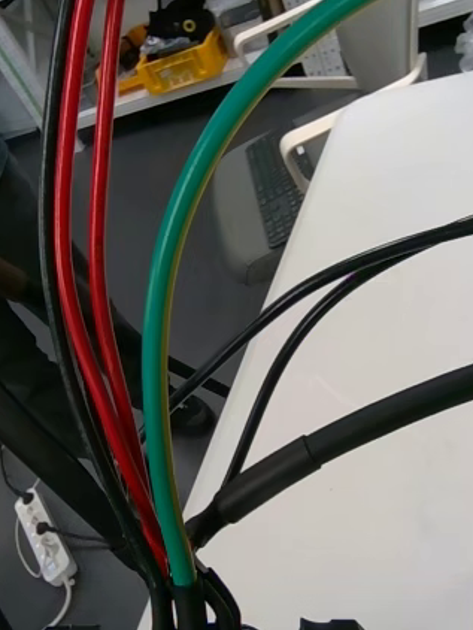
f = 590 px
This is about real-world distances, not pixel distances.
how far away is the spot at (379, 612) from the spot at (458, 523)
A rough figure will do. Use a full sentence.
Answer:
The distance separating the spot at (458, 523) and the spot at (379, 612) is roughly 83 mm.
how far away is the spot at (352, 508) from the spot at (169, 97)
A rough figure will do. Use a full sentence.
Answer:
The distance separating the spot at (169, 97) and the spot at (352, 508) is roughly 2791 mm.
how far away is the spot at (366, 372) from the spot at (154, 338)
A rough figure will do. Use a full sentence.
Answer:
The distance separating the spot at (154, 338) and the spot at (366, 372) is roughly 437 mm.
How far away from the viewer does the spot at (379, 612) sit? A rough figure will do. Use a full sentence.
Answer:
The spot at (379, 612) lies at roughly 372 mm from the camera.
